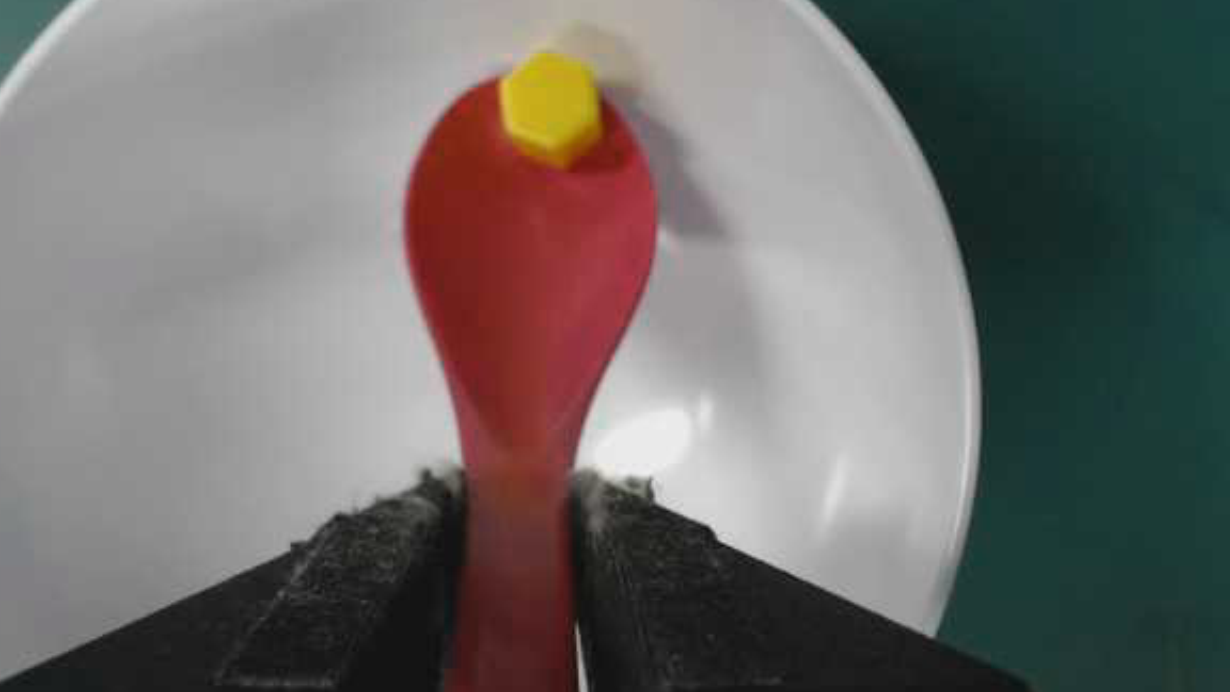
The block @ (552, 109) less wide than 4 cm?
Yes
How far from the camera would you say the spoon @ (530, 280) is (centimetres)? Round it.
18 cm
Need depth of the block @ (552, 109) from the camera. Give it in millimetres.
197 mm
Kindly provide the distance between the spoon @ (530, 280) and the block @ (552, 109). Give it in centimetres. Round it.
3 cm
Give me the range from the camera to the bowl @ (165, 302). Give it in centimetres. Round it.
23 cm
